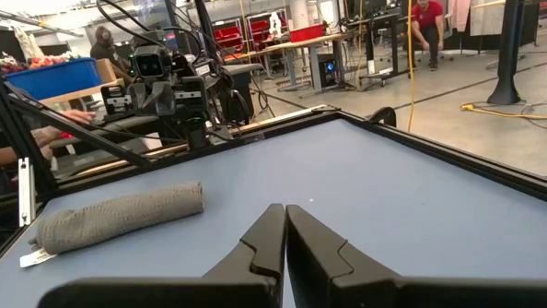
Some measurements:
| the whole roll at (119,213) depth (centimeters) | 42.8 |
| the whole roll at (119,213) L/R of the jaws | left |
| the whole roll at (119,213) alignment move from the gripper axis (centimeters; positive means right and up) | -20.3, -15.8 |
